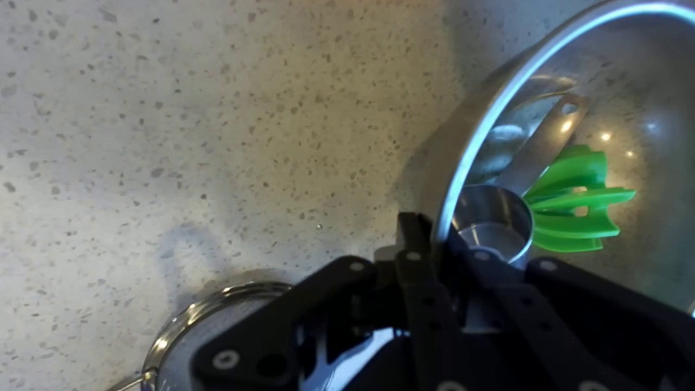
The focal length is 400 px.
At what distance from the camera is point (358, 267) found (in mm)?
118

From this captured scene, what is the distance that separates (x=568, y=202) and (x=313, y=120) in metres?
0.130

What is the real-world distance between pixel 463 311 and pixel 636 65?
141 millimetres

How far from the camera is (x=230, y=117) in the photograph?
7.00 inches

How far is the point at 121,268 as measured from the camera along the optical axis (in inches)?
6.85

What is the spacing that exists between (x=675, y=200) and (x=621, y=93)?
6.7 cm

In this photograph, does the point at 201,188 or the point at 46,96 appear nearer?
the point at 46,96

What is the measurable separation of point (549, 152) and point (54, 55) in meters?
0.206

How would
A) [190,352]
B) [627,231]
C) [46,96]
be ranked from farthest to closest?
[627,231] > [190,352] > [46,96]

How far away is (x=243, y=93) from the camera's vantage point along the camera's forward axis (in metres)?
0.178

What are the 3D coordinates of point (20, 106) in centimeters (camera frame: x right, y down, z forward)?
(-11.9, -3.3, 14.4)

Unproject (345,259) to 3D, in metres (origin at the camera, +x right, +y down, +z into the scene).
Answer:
(-0.001, 0.019, 0.121)

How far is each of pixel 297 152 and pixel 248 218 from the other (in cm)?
4.0

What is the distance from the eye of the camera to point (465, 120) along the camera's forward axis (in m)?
0.147

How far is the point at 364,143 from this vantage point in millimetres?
213

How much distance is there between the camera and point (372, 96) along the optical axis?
8.18 inches

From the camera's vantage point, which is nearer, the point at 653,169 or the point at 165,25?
the point at 165,25

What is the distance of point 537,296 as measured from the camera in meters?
0.100

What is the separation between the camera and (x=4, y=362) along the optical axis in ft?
0.535

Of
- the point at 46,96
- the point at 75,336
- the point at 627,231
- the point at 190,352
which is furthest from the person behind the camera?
the point at 627,231

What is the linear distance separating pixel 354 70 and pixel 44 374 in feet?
0.641

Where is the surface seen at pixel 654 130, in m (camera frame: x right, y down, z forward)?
(0.151, -0.033, 0.199)
